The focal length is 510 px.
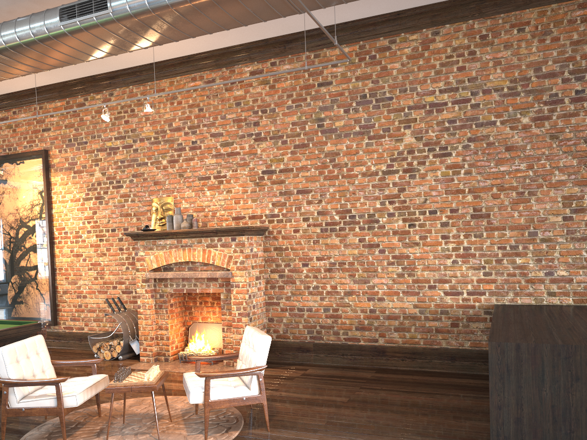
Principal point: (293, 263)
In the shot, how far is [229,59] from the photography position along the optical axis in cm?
716

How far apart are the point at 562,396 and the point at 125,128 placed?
7.01 metres

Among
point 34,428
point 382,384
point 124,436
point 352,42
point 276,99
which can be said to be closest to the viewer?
point 124,436

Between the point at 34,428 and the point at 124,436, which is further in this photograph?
the point at 34,428

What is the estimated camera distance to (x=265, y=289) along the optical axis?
719 centimetres

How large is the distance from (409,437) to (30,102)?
8.24 m

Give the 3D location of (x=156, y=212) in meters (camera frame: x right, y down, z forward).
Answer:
(-2.09, -0.77, 7.76)

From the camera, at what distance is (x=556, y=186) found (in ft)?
18.8

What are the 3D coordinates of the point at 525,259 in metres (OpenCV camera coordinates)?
(2.68, -0.04, 5.87)

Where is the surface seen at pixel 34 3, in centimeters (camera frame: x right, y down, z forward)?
(-285, -286, 559)

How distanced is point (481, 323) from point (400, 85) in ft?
10.1

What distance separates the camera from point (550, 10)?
565cm

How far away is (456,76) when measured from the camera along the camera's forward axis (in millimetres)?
6068

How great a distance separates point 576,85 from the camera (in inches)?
220

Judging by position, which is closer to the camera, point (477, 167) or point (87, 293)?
point (477, 167)

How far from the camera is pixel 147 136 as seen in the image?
7834 millimetres

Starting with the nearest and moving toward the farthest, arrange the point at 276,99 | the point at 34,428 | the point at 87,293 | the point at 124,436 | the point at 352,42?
the point at 124,436 → the point at 34,428 → the point at 352,42 → the point at 276,99 → the point at 87,293

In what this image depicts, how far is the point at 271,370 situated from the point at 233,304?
39.4 inches

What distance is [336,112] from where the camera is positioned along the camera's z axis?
6.66 m

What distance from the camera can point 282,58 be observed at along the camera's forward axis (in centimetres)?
691

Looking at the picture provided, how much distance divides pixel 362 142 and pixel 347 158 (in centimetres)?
28

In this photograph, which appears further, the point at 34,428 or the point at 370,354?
the point at 370,354

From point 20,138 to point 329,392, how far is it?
7.09 metres
